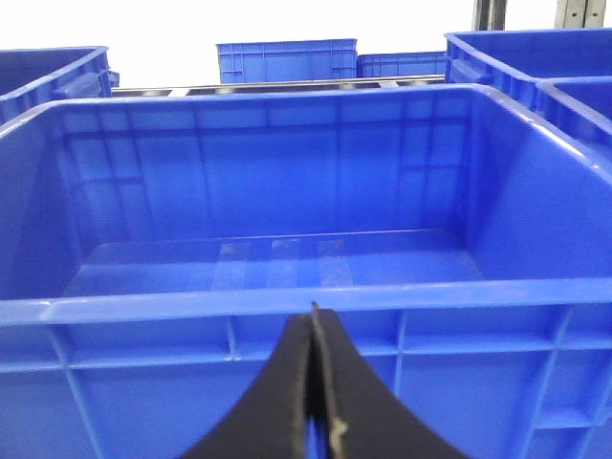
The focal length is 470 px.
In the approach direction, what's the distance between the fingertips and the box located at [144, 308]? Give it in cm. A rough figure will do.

5cm

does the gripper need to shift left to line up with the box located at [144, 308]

Yes

